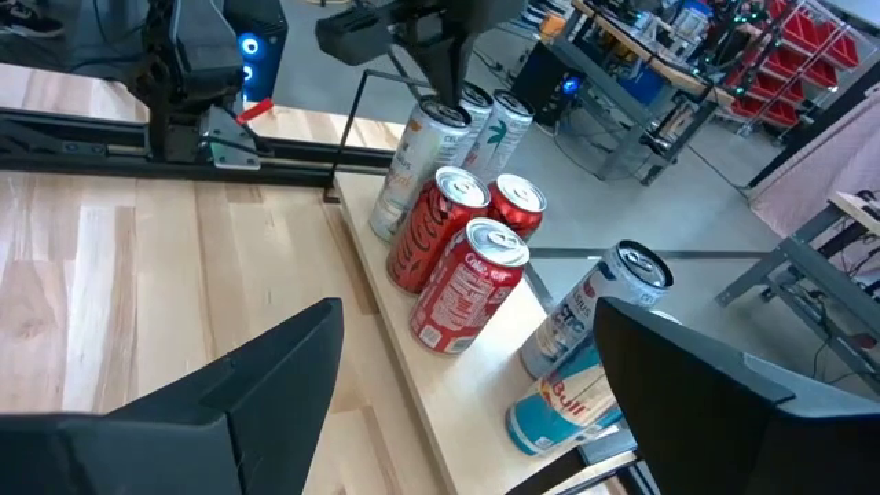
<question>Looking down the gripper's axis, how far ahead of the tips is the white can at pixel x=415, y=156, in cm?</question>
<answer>33.1</answer>
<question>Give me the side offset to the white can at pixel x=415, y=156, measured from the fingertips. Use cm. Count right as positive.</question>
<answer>-3.1</answer>
